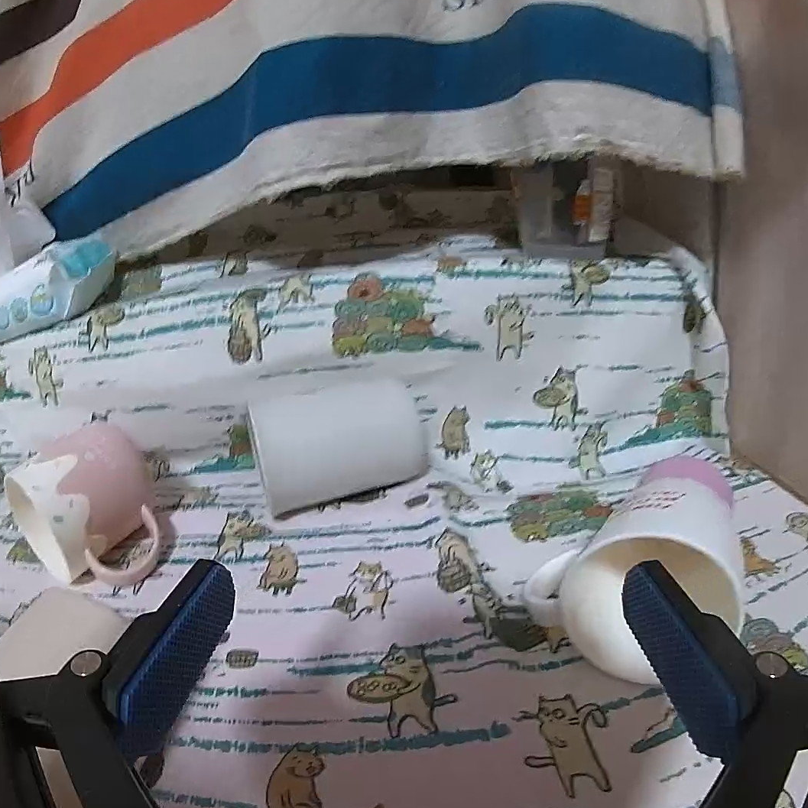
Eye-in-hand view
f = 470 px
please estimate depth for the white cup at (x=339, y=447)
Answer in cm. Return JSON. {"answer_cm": 28.9}
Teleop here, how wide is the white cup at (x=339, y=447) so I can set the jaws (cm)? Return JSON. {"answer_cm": 7.4}
